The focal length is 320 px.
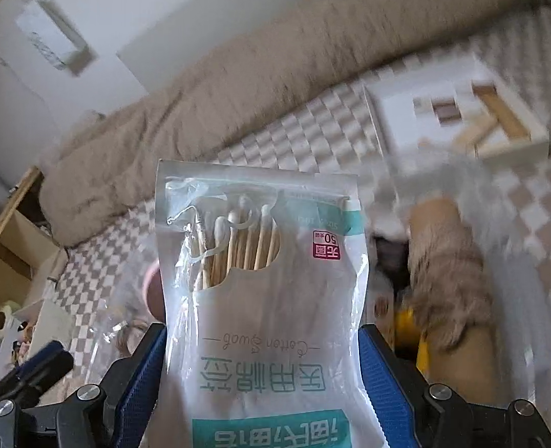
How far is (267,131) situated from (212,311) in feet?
2.187

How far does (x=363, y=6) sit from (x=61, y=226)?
3.613 ft

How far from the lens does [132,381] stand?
0.245 ft

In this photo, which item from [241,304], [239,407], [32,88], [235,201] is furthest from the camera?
[32,88]

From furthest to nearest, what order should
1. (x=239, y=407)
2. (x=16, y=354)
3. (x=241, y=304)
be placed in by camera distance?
(x=16, y=354), (x=241, y=304), (x=239, y=407)

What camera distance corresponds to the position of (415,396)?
7.2 cm

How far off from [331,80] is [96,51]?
0.762m

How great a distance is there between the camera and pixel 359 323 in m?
0.115

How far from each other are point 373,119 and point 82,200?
84.4cm

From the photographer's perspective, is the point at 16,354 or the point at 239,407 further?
the point at 16,354

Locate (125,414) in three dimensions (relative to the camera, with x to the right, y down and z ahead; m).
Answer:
(-0.039, 0.049, 0.064)

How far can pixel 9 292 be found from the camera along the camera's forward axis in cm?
83.2

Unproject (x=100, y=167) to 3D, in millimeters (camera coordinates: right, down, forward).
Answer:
(-524, -177, 836)

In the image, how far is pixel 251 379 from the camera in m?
0.096

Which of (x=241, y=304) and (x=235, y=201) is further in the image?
(x=235, y=201)

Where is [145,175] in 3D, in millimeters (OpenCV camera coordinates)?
(-363, -140, 827)

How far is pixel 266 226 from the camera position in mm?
133

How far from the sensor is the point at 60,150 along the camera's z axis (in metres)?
0.856

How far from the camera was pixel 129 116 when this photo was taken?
2.769 feet

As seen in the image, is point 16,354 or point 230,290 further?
point 16,354

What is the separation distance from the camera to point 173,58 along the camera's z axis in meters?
0.877

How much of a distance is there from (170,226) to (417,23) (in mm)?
754

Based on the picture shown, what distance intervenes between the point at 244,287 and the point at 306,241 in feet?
0.114
